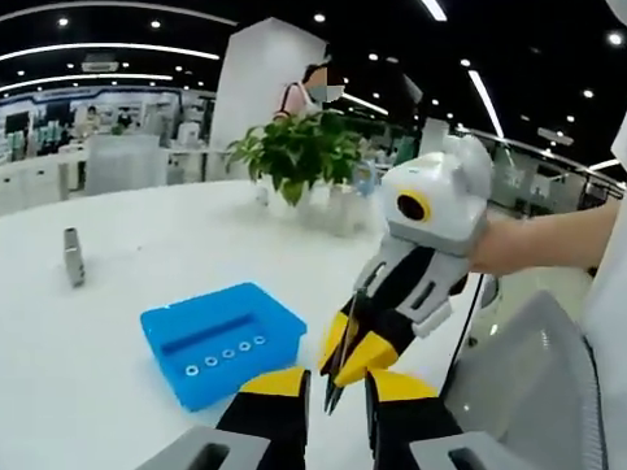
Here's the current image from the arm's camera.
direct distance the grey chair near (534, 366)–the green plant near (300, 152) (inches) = 25.9
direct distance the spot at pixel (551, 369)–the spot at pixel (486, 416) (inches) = 3.6
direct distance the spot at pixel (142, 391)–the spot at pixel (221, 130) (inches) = 136.0
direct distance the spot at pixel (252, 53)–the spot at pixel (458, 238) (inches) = 134.0
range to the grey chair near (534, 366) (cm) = 20.2
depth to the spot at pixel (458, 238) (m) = 0.170
